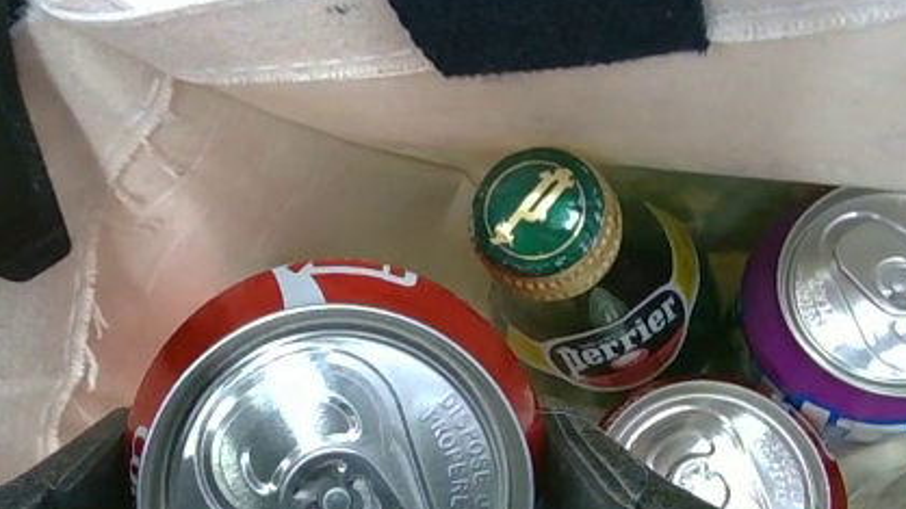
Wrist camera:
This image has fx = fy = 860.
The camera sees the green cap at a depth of 16 cm.
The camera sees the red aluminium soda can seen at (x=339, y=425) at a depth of 12 cm.
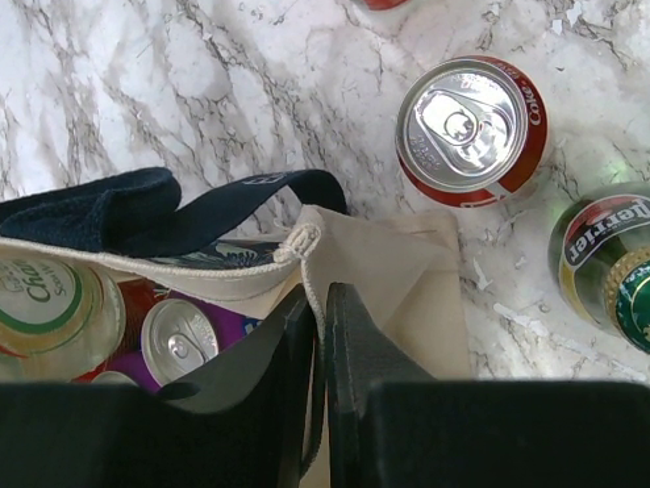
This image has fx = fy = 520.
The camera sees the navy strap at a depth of 17 cm.
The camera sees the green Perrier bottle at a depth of 13 cm.
